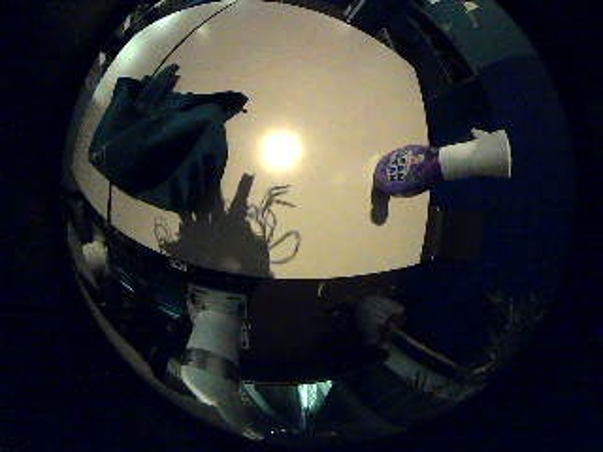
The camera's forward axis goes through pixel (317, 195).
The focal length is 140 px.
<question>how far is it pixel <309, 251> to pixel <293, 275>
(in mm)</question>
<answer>roughly 54 mm</answer>
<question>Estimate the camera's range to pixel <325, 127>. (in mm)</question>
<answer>259 mm or so.</answer>
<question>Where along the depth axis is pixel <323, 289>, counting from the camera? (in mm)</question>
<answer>Pixel <323, 289> sits about 1142 mm away.</answer>
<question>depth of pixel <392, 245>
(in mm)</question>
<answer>I'd estimate 303 mm.</answer>
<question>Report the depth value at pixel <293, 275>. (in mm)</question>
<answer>The camera is 221 mm from pixel <293, 275>.</answer>
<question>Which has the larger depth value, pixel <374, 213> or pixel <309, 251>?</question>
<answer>Farther: pixel <374, 213></answer>
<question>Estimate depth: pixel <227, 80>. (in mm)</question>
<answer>194 mm from the camera.</answer>
